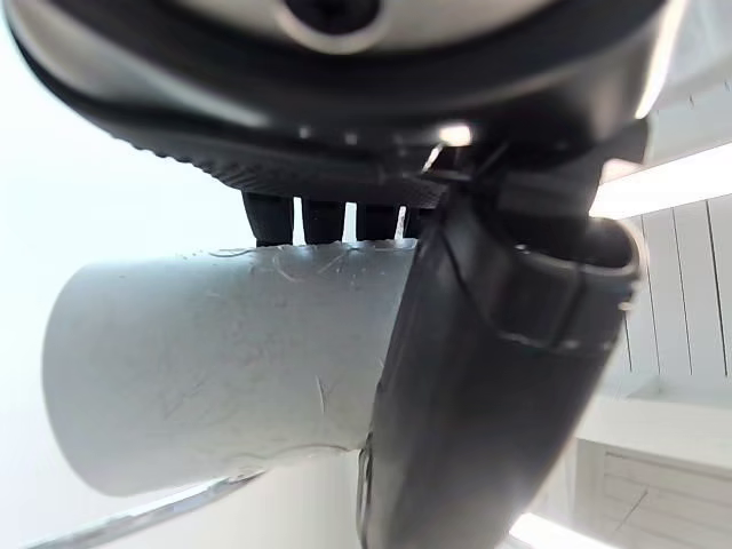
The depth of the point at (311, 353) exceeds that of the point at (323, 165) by 2.2 centimetres.
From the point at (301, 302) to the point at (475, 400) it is 4.7 centimetres.
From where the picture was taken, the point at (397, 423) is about 7.3 centimetres away.
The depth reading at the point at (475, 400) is 6.2 centimetres.
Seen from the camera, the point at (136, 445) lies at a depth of 7.7 centimetres.
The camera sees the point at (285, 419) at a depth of 8.2 centimetres.
